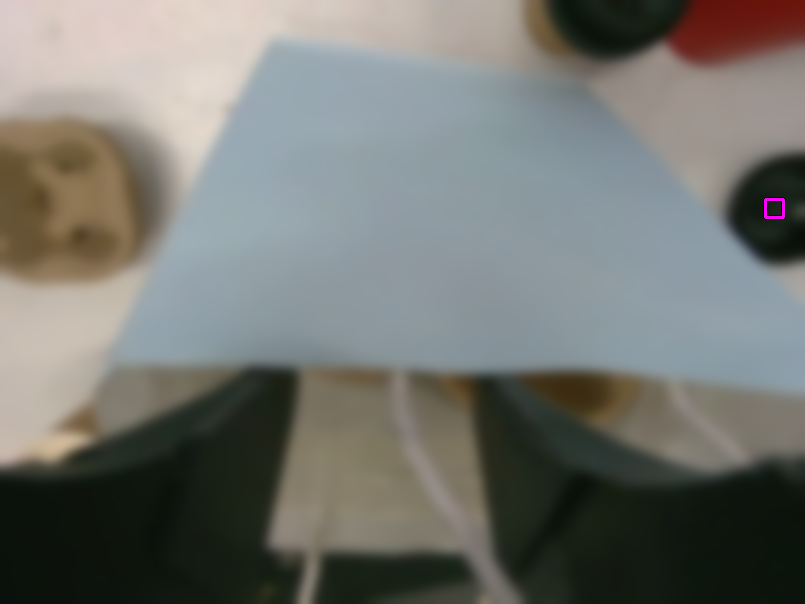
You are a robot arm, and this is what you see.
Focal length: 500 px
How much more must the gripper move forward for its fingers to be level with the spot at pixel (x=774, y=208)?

243 mm

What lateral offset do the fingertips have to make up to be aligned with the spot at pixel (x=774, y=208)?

right by 311 mm

